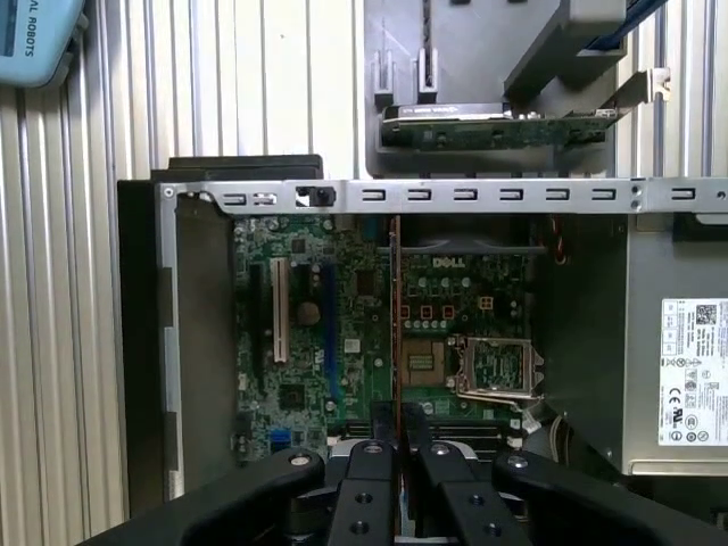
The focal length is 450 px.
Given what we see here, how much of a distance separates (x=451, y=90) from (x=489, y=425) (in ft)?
0.928

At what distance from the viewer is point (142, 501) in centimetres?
23.5

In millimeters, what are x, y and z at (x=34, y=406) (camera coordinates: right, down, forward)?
(-304, 119, 409)

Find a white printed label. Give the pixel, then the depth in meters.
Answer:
(694, 370), 0.232 meters

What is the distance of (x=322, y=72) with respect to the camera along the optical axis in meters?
0.381

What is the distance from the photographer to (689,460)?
0.235 m

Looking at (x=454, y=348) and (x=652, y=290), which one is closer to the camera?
(x=652, y=290)

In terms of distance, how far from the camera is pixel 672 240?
0.228 meters

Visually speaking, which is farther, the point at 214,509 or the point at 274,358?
the point at 274,358

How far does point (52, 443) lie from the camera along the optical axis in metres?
0.409

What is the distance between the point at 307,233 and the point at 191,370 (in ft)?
0.467

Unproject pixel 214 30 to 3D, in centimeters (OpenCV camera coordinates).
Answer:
(-12.9, -21.3, 38.3)

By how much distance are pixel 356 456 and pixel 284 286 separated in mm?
274

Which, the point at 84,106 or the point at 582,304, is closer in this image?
the point at 582,304

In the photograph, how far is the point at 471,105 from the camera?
306 mm

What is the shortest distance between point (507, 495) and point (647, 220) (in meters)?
0.186

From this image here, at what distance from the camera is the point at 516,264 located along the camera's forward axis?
0.373 meters

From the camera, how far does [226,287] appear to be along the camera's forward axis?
0.374 m
